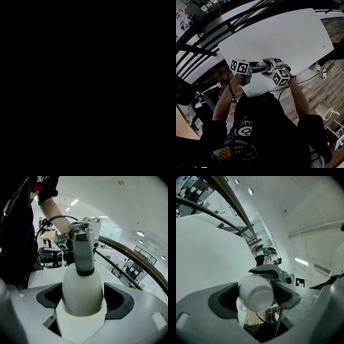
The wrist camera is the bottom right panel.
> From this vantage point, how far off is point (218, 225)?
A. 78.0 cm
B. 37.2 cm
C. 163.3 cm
C.
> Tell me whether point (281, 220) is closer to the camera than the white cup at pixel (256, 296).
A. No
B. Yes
A.
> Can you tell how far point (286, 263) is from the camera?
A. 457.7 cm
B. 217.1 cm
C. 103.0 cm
A.
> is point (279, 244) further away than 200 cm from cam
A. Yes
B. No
A.
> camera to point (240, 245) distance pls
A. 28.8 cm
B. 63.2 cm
B.
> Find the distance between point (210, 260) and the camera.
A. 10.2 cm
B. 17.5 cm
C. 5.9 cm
B.
